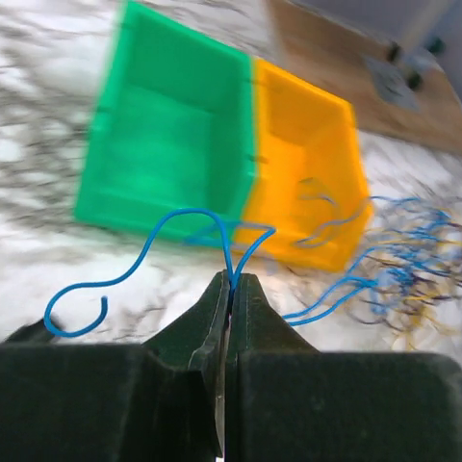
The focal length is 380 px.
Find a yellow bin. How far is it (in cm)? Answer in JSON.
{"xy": [310, 185], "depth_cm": 42.3}
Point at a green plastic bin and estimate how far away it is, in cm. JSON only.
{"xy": [172, 137], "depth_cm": 36.4}
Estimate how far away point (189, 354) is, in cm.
7.1
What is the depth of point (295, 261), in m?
0.34
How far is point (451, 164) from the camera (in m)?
0.64
